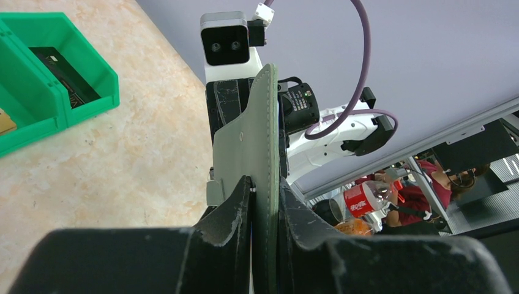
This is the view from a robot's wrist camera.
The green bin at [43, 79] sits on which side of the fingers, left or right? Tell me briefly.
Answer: left
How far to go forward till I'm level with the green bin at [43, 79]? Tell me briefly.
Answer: Roughly 251 millimeters ahead of the tips.
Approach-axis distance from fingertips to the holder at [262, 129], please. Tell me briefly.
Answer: Around 8 millimeters forward.
